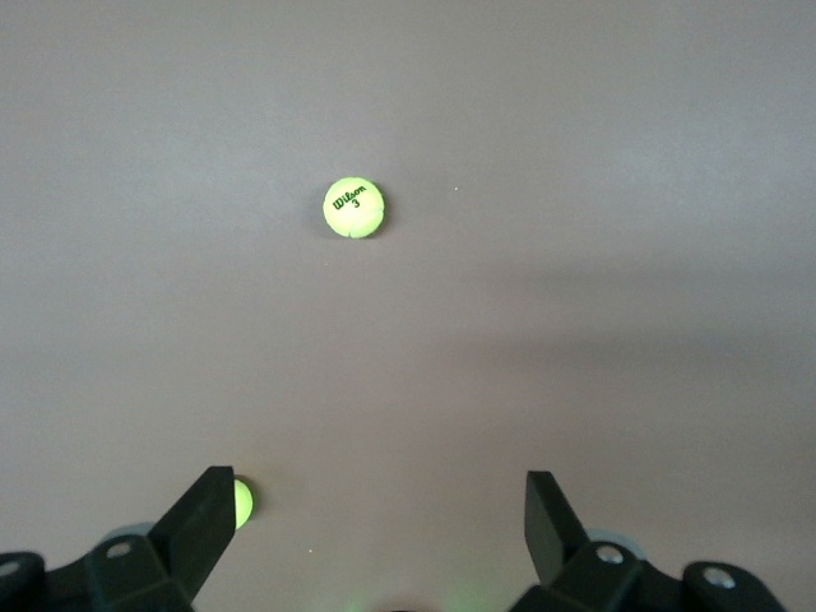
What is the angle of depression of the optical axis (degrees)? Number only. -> 80
